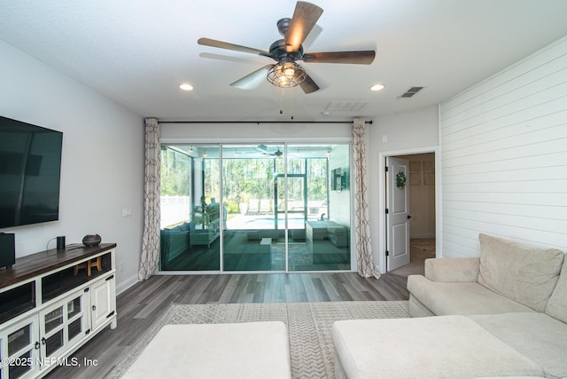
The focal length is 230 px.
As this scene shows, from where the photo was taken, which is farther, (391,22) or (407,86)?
(407,86)

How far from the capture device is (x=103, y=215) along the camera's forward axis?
3.17 metres

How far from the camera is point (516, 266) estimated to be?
2.14 meters

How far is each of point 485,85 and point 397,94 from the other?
0.96 m

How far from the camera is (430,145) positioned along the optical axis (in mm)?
3725

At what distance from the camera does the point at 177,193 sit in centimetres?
426

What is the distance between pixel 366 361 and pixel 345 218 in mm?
3189

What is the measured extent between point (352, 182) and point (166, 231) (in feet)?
11.5

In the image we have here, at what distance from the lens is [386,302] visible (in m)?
3.08

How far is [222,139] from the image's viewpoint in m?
4.27

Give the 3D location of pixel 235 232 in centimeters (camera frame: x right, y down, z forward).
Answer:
(-90, 79, 438)

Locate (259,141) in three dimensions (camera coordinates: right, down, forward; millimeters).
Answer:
(-448, -879, 4305)

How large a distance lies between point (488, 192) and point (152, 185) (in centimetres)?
490

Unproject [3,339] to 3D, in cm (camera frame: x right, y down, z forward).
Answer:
(-185, 99, 155)

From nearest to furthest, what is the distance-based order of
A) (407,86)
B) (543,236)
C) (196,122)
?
(543,236), (407,86), (196,122)

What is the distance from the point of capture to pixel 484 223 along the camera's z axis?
2.90 m

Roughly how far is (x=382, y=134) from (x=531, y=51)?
205 cm

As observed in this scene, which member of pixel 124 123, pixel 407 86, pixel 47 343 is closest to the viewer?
pixel 47 343

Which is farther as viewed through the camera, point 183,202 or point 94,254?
point 183,202

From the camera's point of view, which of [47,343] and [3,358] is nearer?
[3,358]

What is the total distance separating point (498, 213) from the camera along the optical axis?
2.71 m

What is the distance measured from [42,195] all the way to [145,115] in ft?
7.17

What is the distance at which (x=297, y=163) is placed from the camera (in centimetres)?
439
